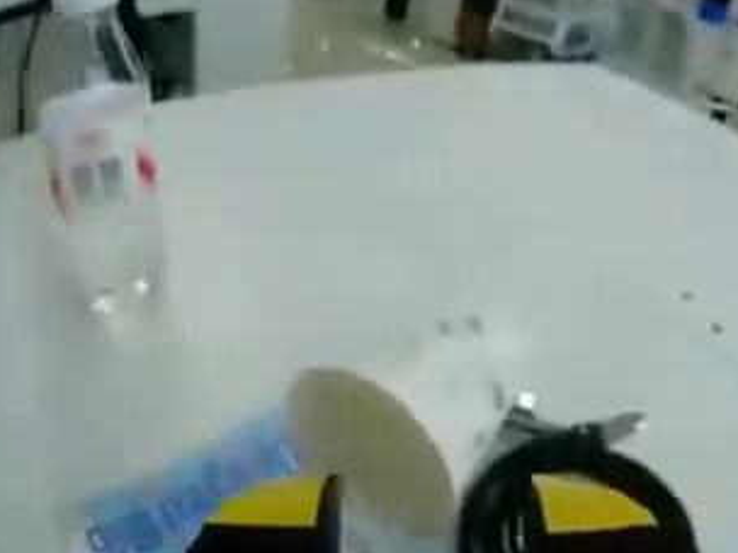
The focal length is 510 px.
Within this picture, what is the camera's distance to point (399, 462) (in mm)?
158

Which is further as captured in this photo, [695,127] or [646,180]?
[695,127]

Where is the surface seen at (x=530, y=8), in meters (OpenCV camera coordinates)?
(0.863, -1.483, 2.467)

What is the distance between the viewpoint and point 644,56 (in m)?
2.424

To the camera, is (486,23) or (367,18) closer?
(486,23)

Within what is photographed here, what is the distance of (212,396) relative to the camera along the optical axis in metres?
0.226

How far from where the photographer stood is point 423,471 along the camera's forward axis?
15.3 cm

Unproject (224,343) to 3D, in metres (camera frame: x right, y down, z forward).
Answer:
(-0.074, 0.034, 0.254)

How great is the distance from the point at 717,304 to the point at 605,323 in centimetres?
10.9

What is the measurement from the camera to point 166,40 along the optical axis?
5.421 feet

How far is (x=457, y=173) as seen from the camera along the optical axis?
42.6cm

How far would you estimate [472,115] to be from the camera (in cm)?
54.8

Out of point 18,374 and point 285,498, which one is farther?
point 18,374

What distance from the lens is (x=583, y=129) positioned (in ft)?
1.823

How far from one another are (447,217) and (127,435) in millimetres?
257

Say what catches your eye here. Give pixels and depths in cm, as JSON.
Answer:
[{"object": "tipped white paper cup", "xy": [379, 423], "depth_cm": 15.8}]

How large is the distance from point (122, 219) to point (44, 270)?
10.7 cm

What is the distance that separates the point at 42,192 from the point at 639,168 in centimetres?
56.7
